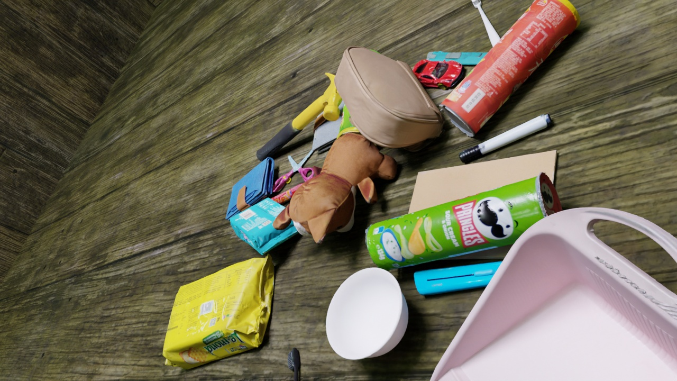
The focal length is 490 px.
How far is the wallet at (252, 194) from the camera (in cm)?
103.6
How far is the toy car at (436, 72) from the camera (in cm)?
83.4
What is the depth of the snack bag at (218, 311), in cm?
86.5
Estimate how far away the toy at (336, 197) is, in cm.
77.6
